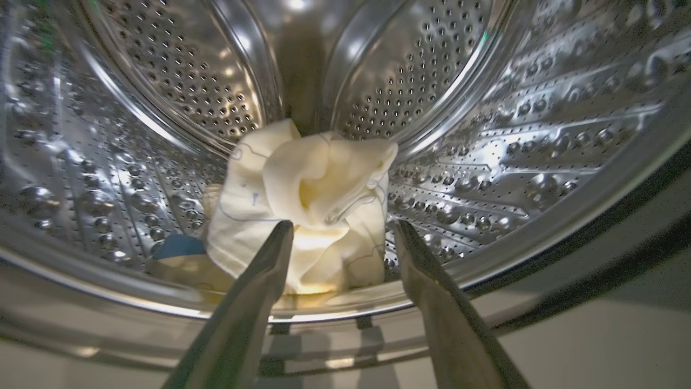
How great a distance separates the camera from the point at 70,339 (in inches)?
4.62

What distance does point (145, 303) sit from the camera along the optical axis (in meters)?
0.15

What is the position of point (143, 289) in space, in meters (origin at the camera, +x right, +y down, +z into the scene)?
(-0.122, 0.062, 0.155)

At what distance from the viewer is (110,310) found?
5.48 inches

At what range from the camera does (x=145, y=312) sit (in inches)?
5.82

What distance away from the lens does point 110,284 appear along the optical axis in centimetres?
15.0

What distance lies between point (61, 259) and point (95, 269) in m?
0.02

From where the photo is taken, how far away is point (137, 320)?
14.2 centimetres

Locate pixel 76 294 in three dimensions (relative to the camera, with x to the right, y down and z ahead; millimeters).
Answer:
(-145, 58, 134)

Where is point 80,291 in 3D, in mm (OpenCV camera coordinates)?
(-145, 57, 137)

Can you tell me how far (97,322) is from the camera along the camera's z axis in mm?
130

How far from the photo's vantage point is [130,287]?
15.6 centimetres

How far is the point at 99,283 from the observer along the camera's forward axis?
147 mm
